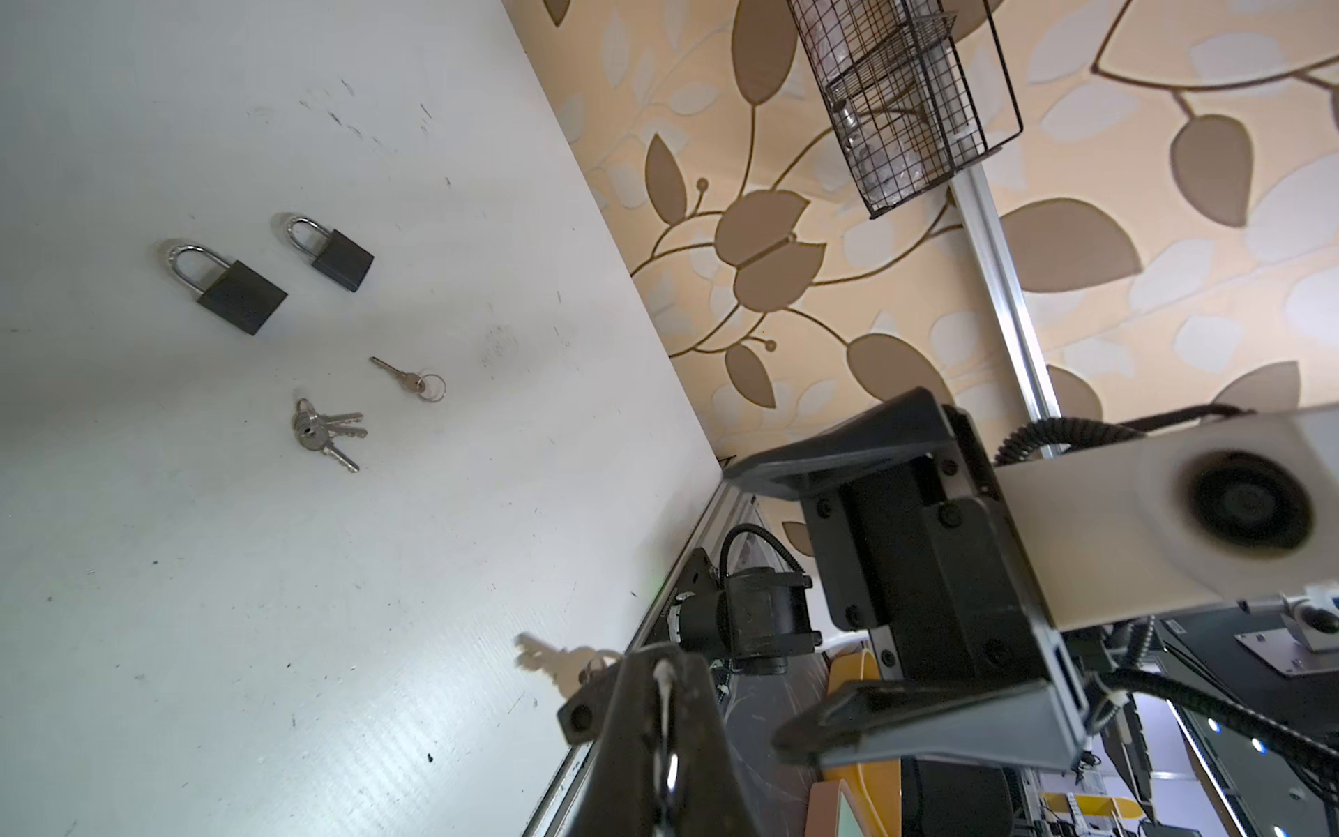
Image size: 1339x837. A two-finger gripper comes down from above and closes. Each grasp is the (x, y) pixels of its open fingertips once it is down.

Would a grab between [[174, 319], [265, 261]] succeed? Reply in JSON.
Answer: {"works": true}

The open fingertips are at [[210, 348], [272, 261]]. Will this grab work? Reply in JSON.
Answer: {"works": true}

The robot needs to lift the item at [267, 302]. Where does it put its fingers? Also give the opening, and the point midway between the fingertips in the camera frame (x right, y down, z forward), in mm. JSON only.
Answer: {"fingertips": [[188, 321], [253, 259]], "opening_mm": 54, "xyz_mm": [-258, -70, 269]}

